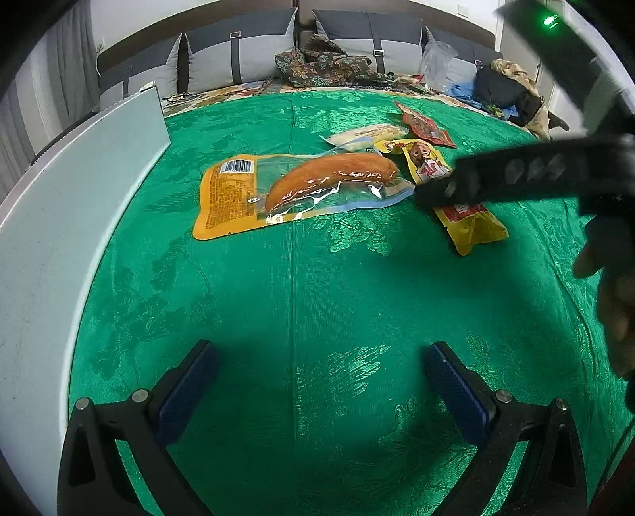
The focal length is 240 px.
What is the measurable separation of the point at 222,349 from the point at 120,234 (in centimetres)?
15.7

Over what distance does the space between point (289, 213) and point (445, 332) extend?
0.407 ft

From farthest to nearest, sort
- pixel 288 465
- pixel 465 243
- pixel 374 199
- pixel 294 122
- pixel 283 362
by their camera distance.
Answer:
pixel 294 122, pixel 374 199, pixel 465 243, pixel 283 362, pixel 288 465

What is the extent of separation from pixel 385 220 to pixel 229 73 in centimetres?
117.5

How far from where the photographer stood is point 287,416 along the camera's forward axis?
3.72 inches

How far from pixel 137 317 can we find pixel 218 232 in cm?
7.9

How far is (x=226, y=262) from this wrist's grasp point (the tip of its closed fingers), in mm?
72

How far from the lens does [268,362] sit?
109 mm

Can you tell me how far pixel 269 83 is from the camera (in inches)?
29.93

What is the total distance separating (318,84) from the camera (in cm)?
69.8

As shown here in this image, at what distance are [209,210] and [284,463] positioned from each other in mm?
172

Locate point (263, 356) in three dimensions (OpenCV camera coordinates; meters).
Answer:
(-0.027, 0.039, 0.111)

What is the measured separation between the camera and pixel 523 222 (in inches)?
6.88

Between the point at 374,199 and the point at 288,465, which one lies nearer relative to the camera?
the point at 288,465

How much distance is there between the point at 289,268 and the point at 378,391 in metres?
0.083

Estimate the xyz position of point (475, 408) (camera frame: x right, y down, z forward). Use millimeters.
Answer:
(51, 45, 60)

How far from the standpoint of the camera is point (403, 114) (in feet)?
0.879

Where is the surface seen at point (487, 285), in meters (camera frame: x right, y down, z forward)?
(0.108, 0.008, 0.133)

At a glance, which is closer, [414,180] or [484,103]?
[414,180]

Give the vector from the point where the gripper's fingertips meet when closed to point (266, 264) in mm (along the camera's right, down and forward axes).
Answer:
(-32, -40, 12)

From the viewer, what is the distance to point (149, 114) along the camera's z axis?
200 millimetres

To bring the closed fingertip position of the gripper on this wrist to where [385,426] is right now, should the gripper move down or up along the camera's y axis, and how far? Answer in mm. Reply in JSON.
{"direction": "down", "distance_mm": 33}

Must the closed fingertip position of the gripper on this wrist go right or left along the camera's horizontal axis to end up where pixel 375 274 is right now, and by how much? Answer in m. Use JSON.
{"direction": "right", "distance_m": 0.031}

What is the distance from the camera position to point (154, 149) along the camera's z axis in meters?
0.230

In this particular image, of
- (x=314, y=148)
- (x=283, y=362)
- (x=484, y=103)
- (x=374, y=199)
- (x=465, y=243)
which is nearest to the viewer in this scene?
(x=283, y=362)

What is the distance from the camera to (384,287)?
0.438ft

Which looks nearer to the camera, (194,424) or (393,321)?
(194,424)
